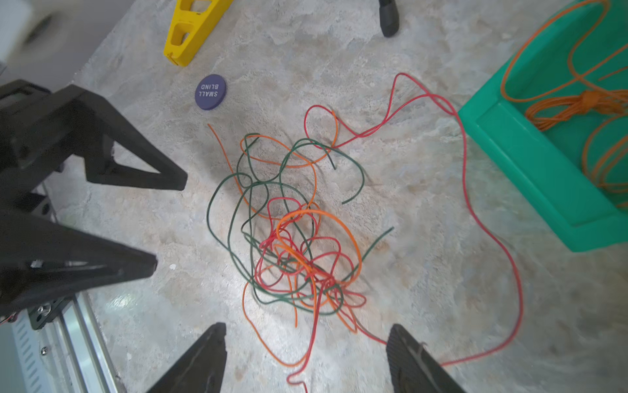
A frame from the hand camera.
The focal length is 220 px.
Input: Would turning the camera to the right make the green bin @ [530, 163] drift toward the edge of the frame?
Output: no
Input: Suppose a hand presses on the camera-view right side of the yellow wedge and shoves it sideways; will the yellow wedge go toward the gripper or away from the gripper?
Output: away from the gripper
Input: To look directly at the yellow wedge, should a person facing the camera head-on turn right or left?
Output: right
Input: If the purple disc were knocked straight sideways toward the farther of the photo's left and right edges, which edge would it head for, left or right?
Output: right
